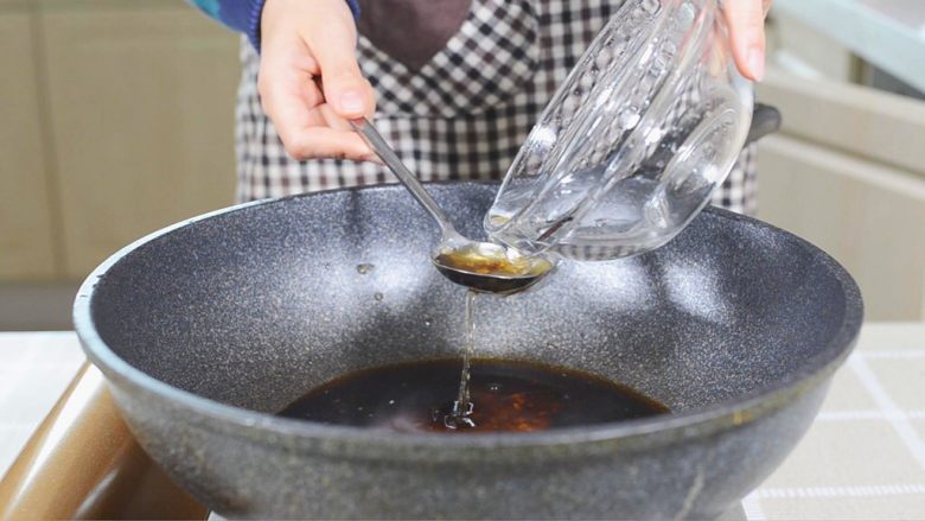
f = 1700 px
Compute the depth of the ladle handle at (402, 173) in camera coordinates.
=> ~828 mm
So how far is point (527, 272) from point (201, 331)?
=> ~158 mm
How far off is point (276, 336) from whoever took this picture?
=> ~835 mm
